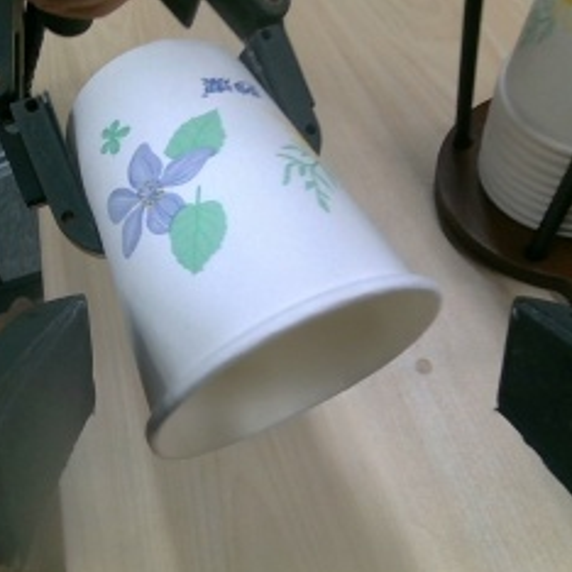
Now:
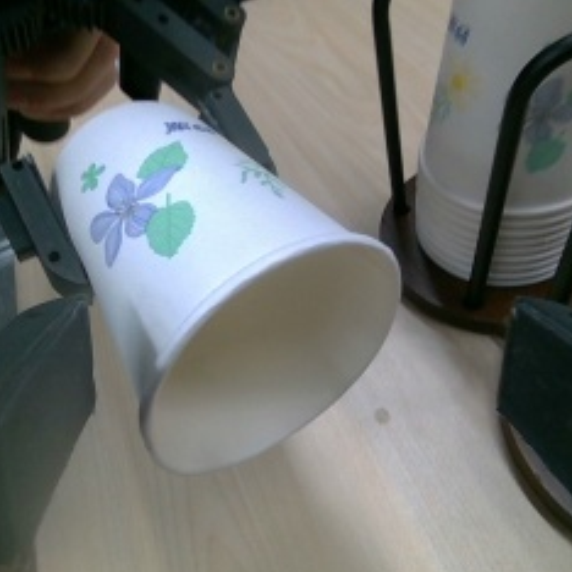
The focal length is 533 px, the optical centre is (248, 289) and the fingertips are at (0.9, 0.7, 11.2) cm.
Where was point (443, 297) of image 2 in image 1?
[503, 244]
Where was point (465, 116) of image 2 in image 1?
out of view
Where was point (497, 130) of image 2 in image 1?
out of view
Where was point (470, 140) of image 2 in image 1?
out of view
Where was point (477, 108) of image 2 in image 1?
out of view
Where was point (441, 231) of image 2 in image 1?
[511, 172]
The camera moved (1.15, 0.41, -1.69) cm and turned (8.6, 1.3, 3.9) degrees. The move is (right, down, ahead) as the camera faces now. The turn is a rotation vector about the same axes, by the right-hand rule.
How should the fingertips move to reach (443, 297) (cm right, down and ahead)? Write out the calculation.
In image 1: (503, 244)
Lens distortion: small
Without the rotation = (503, 244) rotated by (-8.6, -1.3, -3.9) degrees = (486, 308)
Disparity in x = 486 - 443 = 43 px
Pixels from centre = 486 - 248 = 238 px
Depth = (focal length * move right - pixels from centre * move ahead) / disparity = (533 * 1.15 - 238 * (-1.69)) / 43 = (612.95 - (-402.22)) / 43 = 1015.17 / 43 = 23.6 cm
Right of the camera = (x - centre x) * depth / focal length = (443 - 248) * 23.6 / 533 = 8.6 cm
Down from the camera = (y - centre y) * depth / focal length = (297 - 289) * 23.6 / 533 = 0.4 cm
Offset = (right, down, depth) - fingertips = (8.6, 0.4, 23.6) - (0.9, 0.7, 11.2) = (7.7, -0.3, 12.4) cm
Would the fingertips close on that exact spot? no
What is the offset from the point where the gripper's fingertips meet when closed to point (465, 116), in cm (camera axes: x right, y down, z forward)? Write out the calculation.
In image 1: out of view, so can't triangulate
Depth: about 18.1 cm
Right of the camera = (x - centre x) * depth / focal length = (465 - 248) * 18.1 / 533 = 7.4 cm
Down from the camera = (y - centre y) * depth / focal length = (116 - 289) * 18.1 / 533 = -5.9 cm
Offset = (right, down, depth) - fingertips = (7.4, -5.9, 18.1) - (0.9, 0.7, 11.2) = (6.5, -6.6, 6.9) cm
Would the fingertips close on that exact spot? no
